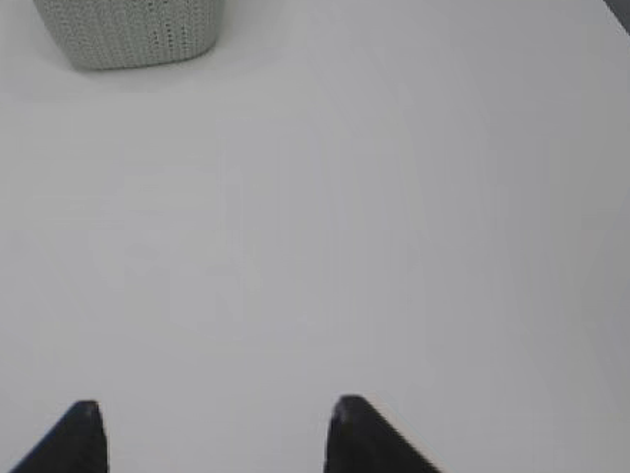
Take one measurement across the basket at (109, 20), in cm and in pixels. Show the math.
Real span ≈ 13.3 cm
Edges: (40, 12), (222, 12)
Span in pixels = 222 - 40 = 182 px
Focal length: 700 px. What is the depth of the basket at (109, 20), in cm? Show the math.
Depth = focal length × real span / span in pixels = 700 × 13.3 / 182 = 51.2 cm
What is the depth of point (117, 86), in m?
0.542
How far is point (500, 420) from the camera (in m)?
0.349
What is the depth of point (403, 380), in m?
0.367
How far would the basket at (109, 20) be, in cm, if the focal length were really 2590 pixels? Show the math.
Depth = focal length × real span / span in pixels = 2590 × 13.3 / 182 = 189.3 cm
